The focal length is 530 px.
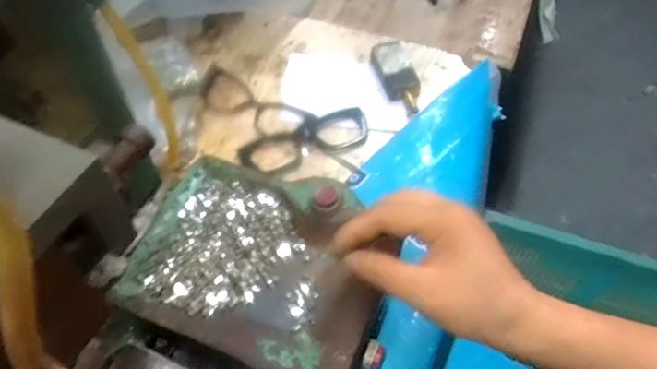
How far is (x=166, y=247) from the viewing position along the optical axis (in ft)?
1.411

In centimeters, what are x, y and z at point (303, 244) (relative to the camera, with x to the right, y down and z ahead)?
(-2.1, 5.0, 44.0)

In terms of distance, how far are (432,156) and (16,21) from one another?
1.313 ft

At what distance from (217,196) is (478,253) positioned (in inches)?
9.35

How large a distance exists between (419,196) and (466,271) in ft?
0.199

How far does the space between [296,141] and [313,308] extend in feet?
0.886

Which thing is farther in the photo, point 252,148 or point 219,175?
point 252,148

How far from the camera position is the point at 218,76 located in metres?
0.689

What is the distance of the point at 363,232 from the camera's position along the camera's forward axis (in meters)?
0.345

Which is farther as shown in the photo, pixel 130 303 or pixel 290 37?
pixel 290 37

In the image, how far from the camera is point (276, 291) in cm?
41.5

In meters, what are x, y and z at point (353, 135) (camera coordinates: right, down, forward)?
(0.031, -0.060, 0.637)

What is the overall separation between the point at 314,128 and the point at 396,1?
1.372 ft

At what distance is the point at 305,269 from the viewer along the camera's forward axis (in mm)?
427

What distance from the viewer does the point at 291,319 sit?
39.7 cm

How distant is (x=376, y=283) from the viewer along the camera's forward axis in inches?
13.10

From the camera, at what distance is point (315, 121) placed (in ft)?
2.114

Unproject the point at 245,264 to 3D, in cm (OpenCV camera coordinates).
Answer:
(-6.7, 6.4, 42.5)

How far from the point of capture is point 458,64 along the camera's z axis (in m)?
0.797

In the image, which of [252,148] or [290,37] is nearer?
[252,148]

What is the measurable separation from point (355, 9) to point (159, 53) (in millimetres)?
381

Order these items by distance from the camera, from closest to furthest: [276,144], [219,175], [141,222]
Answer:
[141,222], [219,175], [276,144]

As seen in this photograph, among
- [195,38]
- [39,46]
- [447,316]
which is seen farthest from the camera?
[195,38]
